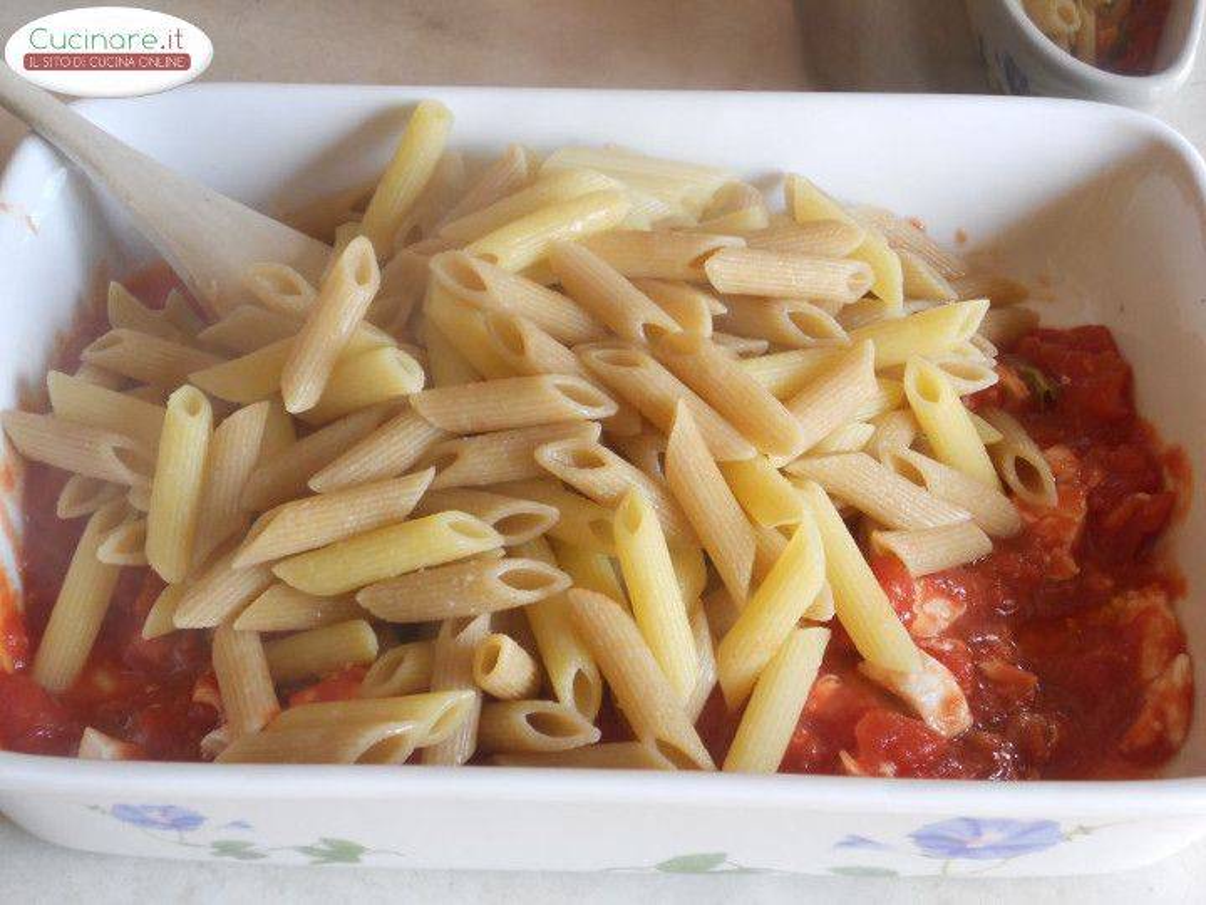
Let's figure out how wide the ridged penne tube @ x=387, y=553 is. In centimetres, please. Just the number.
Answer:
1.1
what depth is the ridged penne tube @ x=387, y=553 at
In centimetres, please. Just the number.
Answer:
44.4
